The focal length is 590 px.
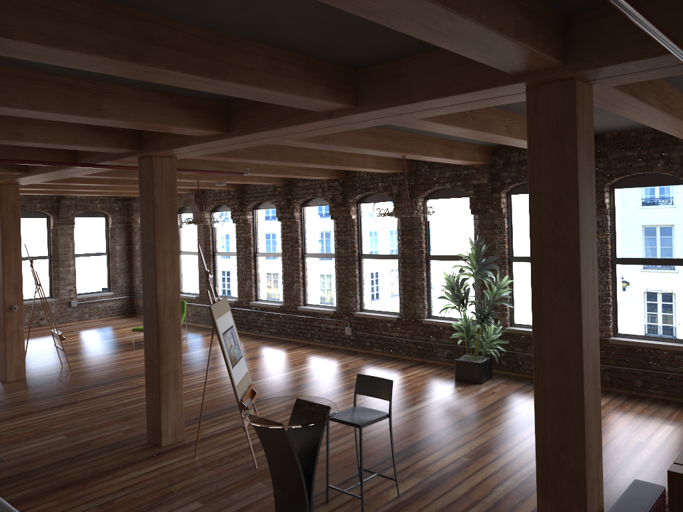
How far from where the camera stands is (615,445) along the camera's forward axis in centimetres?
593

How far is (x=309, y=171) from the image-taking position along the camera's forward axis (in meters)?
10.1

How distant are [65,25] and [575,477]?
353cm

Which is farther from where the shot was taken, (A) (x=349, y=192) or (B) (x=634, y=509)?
(A) (x=349, y=192)

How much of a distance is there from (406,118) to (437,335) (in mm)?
5823

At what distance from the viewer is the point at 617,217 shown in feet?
25.8

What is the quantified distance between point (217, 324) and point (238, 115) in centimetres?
200

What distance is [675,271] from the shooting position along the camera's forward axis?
740 cm

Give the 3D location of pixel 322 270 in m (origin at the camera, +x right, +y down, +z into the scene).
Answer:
(-0.37, 0.81, 11.46)

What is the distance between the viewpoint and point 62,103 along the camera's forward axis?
13.4 ft

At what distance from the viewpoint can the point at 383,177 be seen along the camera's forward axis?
10.1 metres

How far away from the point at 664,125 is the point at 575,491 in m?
3.58

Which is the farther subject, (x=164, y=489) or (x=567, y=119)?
(x=164, y=489)

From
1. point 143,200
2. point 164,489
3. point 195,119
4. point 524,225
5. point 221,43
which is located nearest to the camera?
point 221,43

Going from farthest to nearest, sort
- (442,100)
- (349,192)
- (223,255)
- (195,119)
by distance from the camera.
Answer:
(223,255) → (349,192) → (195,119) → (442,100)

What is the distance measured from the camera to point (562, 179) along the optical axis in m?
3.35

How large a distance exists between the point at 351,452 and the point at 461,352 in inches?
148

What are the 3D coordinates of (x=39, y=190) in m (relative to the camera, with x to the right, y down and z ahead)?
(-6.33, -0.80, 12.38)

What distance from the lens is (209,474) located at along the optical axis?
5525mm

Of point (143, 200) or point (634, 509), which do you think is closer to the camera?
point (634, 509)

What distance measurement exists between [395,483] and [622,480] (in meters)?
1.98

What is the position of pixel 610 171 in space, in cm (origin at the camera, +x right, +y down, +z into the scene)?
(350, -74, 768)

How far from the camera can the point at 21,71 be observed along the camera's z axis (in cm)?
388
